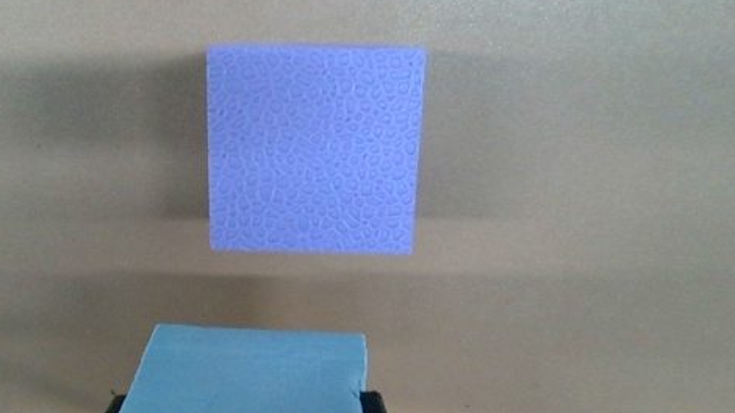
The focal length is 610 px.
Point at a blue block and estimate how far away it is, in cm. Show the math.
Position in the image: (313, 125)
Endpoints: (210, 147), (418, 150)
Apparent span = sqrt((418 - 210)**2 + (150 - 147)**2) = 208 px
Real span ~ 5.8 cm
Depth = focal length * real span / apparent span = 610 * 5.8 / 208 = 17.0 cm
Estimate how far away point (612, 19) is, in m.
0.212
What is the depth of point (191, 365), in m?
0.164
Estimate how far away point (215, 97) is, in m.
0.166
